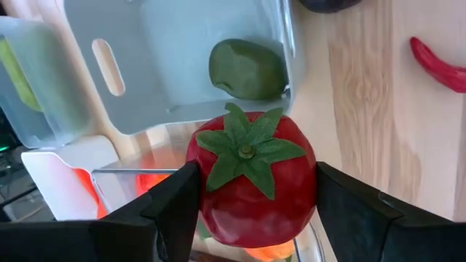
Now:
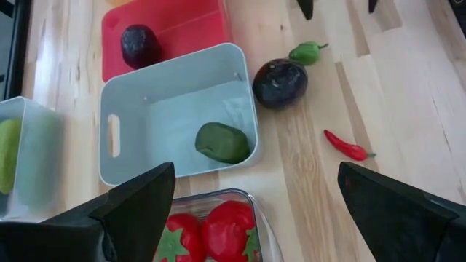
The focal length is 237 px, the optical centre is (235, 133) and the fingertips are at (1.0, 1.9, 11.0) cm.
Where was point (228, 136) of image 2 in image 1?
[250, 67]
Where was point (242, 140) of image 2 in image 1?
[271, 68]
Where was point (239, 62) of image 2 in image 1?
out of view
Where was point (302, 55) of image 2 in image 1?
out of view
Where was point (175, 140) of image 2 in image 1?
[187, 63]
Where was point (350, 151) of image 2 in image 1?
[448, 78]
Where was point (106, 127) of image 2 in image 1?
[94, 57]
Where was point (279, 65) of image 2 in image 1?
out of view
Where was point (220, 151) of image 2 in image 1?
[242, 89]
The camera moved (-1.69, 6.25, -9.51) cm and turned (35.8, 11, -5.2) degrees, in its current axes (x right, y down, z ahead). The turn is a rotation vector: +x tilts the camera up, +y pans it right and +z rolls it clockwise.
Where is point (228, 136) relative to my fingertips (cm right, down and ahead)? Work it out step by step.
In image 1: (250, 67)
Lens distortion: small
Corrected for the turn = (250, 67) rotated by (-35.8, -11, 5.2) degrees = (202, 220)
Disparity in y = 220 − 136 = 84 px
Pixels from centre = 220 − 133 = 87 px
Depth = (focal length × move down − pixels from centre × move ahead) ÷ disparity = (237 × 6.25 − 87 × (-9.51)) ÷ 84 = (1481.25 − (-827.37)) ÷ 84 = 2308.62 ÷ 84 = 27.5 cm
Right of the camera = (x − centre x) × depth ÷ focal length = (228 − 235) × 27.5 ÷ 237 = -0.8 cm
Down from the camera = (y − centre y) × depth ÷ focal length = (136 − 133) × 27.5 ÷ 237 = 0.3 cm
Offset = (right, down, depth) − fingertips = (-0.8, 0.3, 27.5) − (1.0, 1.9, 11.0) = (-1.8, -1.6, 16.5) cm
If I closed now, would that point be between the fingertips? no
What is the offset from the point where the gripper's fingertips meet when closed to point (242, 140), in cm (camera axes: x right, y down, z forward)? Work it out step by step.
In image 1: (271, 68)
Lens distortion: small
Corrected for the turn = (271, 68) rotated by (-35.8, -11, 5.2) degrees = (223, 223)
Disparity in y = 223 − 140 = 83 px
Pixels from centre = 223 − 133 = 90 px
Depth = (focal length × move down − pixels from centre × move ahead) ÷ disparity = (237 × 6.25 − 90 × (-9.51)) ÷ 83 = (1481.25 − (-855.9)) ÷ 83 = 2337.15 ÷ 83 = 28.2 cm
Right of the camera = (x − centre x) × depth ÷ focal length = (242 − 235) × 28.2 ÷ 237 = 0.8 cm
Down from the camera = (y − centre y) × depth ÷ focal length = (140 − 133) × 28.2 ÷ 237 = 0.8 cm
Offset = (right, down, depth) − fingertips = (0.8, 0.8, 28.2) − (1.0, 1.9, 11.0) = (-0.2, -1.1, 17.2) cm
If I closed now, would that point be between the fingertips? no
